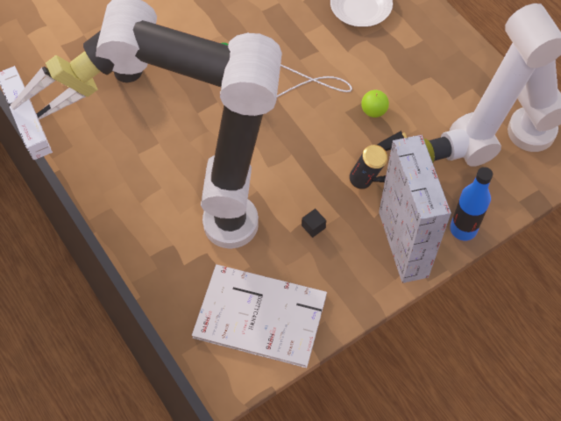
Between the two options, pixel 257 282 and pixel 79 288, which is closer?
pixel 257 282

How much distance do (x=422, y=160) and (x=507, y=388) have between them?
1199 millimetres

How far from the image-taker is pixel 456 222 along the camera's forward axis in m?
1.829

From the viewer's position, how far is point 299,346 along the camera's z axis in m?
1.739

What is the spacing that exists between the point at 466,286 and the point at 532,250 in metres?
0.258

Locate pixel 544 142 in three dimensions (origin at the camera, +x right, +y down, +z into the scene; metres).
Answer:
(0.596, -0.153, 1.947)

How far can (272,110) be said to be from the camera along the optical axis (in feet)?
6.675

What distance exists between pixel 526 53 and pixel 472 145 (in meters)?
0.303

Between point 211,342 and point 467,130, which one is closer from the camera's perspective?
point 211,342

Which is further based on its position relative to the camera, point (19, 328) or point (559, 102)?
point (19, 328)

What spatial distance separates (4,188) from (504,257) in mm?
1670

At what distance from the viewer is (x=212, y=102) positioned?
2.048 m

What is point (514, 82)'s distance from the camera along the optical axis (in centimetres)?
172.0

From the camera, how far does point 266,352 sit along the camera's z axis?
1.733m

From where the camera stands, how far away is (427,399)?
2554 mm

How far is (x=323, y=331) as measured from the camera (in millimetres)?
1769

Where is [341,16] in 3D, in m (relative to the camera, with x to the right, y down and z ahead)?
(0.152, -0.484, 2.153)
